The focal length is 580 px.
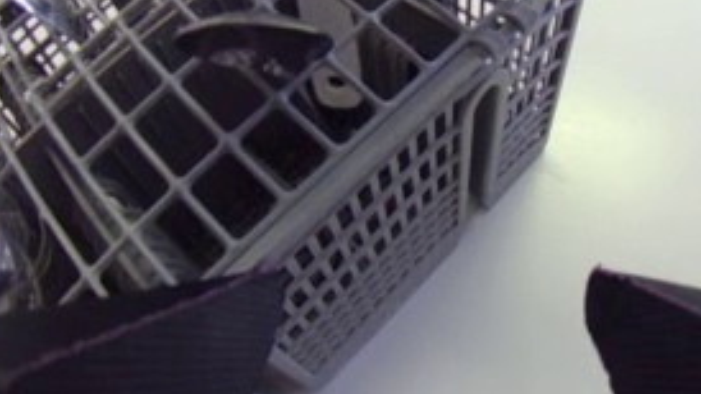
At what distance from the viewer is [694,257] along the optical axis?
0.698 feet

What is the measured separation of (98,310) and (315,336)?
0.381ft

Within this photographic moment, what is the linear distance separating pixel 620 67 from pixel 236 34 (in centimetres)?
20.7

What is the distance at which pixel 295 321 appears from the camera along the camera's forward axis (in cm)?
15.9

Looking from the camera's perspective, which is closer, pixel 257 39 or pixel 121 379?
pixel 121 379

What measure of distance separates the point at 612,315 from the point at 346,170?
65mm

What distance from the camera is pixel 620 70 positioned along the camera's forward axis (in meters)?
0.261

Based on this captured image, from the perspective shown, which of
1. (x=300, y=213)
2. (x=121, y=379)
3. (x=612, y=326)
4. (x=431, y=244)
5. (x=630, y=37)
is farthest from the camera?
(x=630, y=37)

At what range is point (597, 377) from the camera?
0.655ft

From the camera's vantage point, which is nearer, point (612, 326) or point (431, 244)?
point (612, 326)

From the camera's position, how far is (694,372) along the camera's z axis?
0.064 m

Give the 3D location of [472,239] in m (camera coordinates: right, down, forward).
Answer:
(0.049, 0.018, 0.234)

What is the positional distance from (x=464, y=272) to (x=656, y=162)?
0.103 m

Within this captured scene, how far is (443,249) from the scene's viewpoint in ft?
0.726

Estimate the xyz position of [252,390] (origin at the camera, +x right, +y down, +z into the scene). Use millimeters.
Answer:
(-18, 35, 99)

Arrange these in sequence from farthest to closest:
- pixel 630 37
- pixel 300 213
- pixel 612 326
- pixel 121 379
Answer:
pixel 630 37, pixel 300 213, pixel 612 326, pixel 121 379

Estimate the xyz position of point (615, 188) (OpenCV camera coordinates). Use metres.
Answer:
(0.115, -0.002, 0.234)

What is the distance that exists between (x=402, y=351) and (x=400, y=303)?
1.9 centimetres

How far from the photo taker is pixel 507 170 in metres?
0.224

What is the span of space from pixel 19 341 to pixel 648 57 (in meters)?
0.293

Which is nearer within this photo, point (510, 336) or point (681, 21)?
point (510, 336)

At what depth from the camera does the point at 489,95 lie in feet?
0.525

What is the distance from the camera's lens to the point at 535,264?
0.737ft
